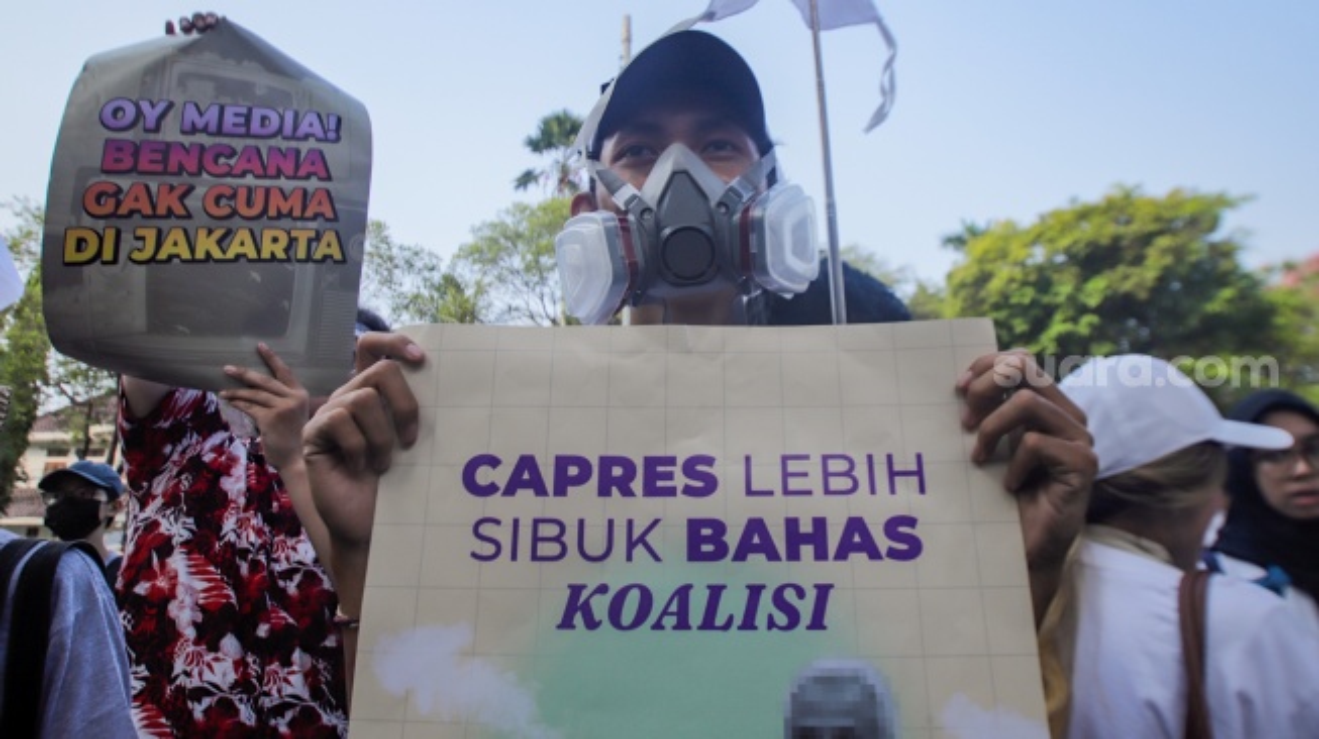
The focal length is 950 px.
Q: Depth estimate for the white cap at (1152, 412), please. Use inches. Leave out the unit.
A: 38.0
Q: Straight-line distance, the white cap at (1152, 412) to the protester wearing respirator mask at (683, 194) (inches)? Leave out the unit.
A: 21.1
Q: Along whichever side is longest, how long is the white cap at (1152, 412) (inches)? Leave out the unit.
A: 9.6
